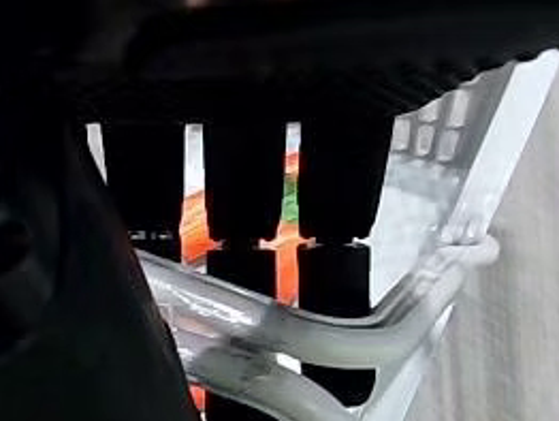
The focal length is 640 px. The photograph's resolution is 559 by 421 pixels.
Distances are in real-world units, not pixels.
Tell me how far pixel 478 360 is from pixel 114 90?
60.4 cm

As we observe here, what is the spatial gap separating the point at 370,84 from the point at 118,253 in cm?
3.5

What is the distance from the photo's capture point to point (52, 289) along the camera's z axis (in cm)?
5.5

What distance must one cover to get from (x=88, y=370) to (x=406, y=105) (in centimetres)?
5.3

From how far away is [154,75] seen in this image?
0.223ft

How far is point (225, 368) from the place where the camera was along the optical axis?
0.12m

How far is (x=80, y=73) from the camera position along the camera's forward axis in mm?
62

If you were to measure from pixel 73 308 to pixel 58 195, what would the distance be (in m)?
0.01

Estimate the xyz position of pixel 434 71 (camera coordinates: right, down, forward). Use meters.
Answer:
(0.016, -0.014, 0.076)

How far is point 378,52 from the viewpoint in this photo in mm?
70

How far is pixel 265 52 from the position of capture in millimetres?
67

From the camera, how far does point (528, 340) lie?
62.5 cm

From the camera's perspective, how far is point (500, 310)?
0.64 metres

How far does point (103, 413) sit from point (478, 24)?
0.05 m

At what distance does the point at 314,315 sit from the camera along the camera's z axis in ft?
0.42

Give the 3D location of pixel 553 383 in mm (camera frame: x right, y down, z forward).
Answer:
(249, 160, 608)

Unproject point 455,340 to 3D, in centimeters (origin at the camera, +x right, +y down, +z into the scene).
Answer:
(16.6, 12.5, 62.5)
